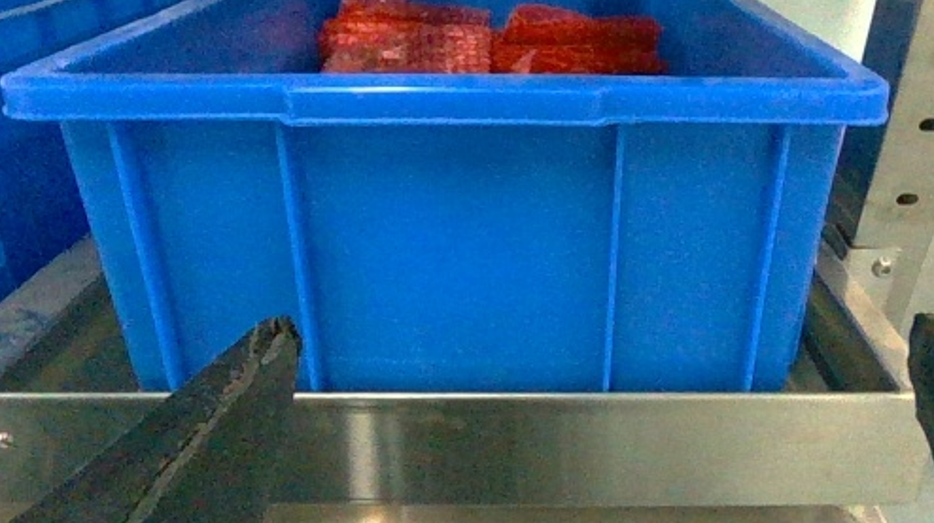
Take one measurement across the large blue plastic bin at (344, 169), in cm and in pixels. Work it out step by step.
Real size ≈ 31.0 cm
Edges: (76, 169), (832, 169)
Apparent size = 832 - 76 = 756 px
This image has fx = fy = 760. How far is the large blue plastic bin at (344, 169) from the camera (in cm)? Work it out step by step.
Depth = focal length · real size / apparent size = 760 · 31.0 / 756 = 31.2 cm
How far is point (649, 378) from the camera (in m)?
0.355
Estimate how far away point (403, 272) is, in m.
0.325
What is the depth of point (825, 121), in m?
0.295
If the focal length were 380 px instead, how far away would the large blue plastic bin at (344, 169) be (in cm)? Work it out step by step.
Depth = focal length · real size / apparent size = 380 · 31.0 / 756 = 15.6 cm
